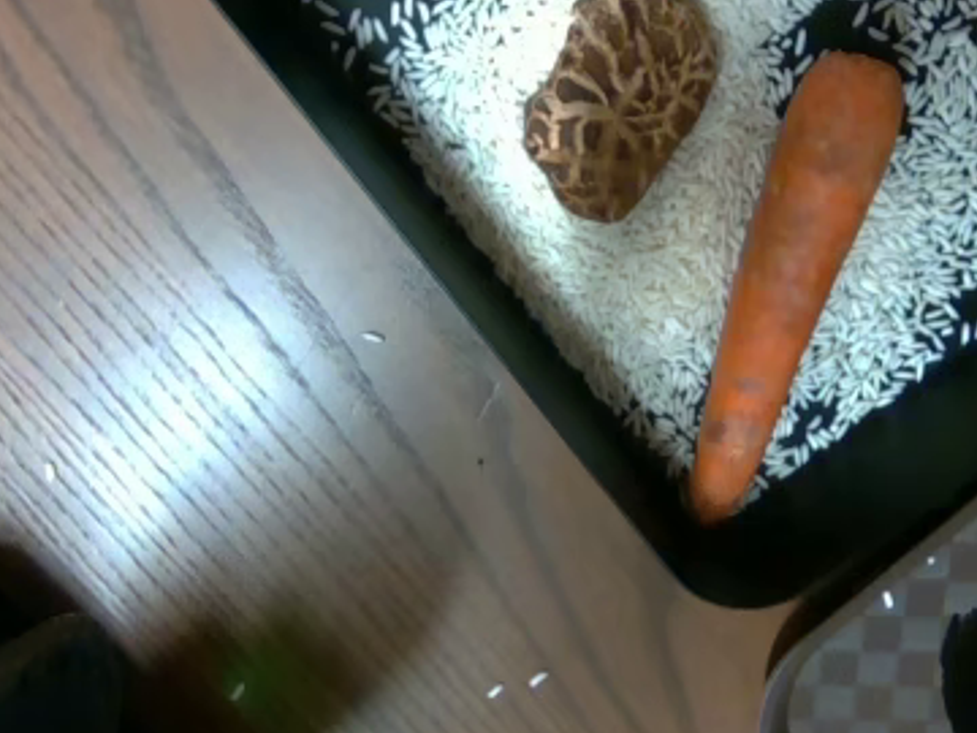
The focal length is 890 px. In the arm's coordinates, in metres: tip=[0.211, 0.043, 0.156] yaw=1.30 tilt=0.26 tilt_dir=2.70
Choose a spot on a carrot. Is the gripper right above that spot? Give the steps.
Carrot: at (848, 104)
Where the gripper would land: (507, 351)
Error right in the image ≈ 0.085 m
Error up in the image ≈ 0.068 m
Image right, in the arm's axes = (cos(yaw), sin(yaw)) = (cos(1.30), sin(1.30)) = (0.267, 0.964)
Image up, in the arm's axes = (-sin(yaw), cos(yaw)) = (-0.964, 0.267)
Move = error right * image right + error up * image up = 0.085 * (0.267, 0.964) + 0.068 * (-0.964, 0.267) = (-0.043, 0.100) m
Target = tip + move = (0.211, 0.043) + (-0.043, 0.100) = (0.168, 0.143) m
Length of the move = sqrt((-0.043)^2 + 0.100^2) = 0.109 m
Lined up (within 0.02 m)? 0.109 >= 0.02, so no
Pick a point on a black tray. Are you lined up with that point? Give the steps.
Black tray: at (848, 511)
Where the gripper would land: (507, 351)
Error right in the image ≈ 0.100 m
Error up in the image ≈ -0.048 m
Image right, in the arm's axes = (cos(yaw), sin(yaw)) = (cos(1.30), sin(1.30)) = (0.267, 0.964)
Image up, in the arm's axes = (-sin(yaw), cos(yaw)) = (-0.964, 0.267)
Move = error right * image right + error up * image up = 0.100 * (0.267, 0.964) + (-0.048) * (-0.964, 0.267) = (0.073, 0.084) m
Target = tip + move = (0.211, 0.043) + (0.073, 0.084) = (0.284, 0.127) m
Length of the move = sqrt(0.073^2 + 0.084^2) = 0.111 m
Lined up (within 0.02 m)? 0.111 >= 0.02, so no
